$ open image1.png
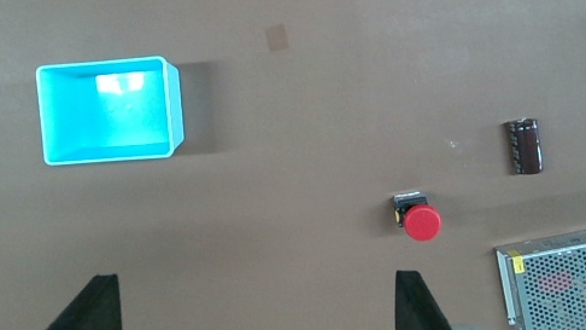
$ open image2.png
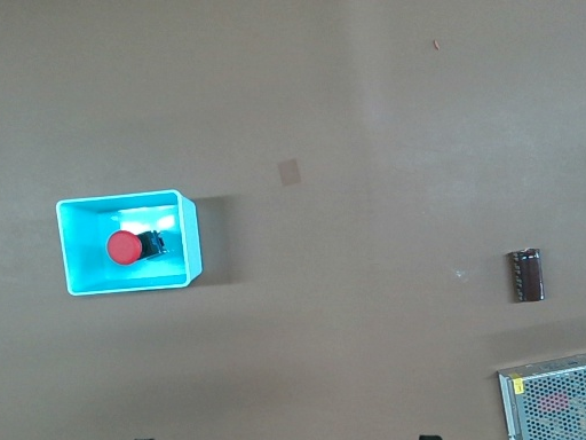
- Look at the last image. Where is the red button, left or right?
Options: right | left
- left
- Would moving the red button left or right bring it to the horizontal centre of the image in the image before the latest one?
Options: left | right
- left
